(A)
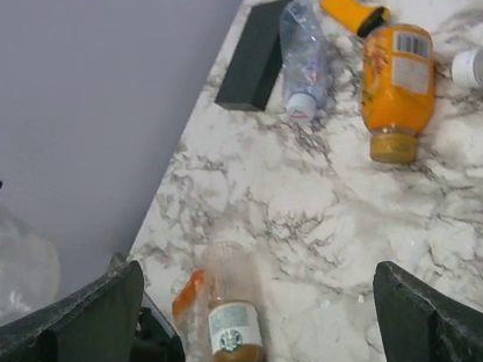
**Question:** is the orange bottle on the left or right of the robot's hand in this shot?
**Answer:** right

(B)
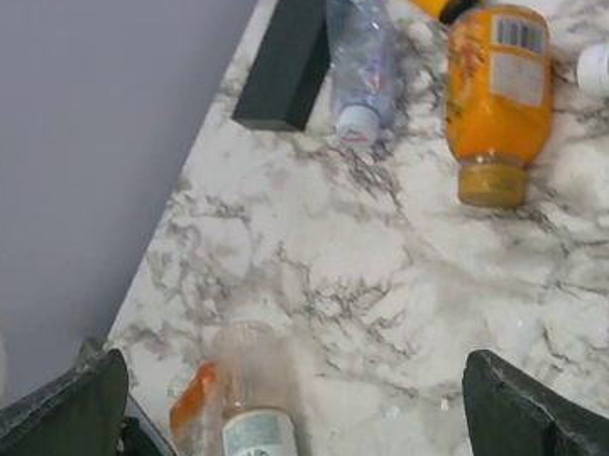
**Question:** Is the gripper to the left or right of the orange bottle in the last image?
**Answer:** left

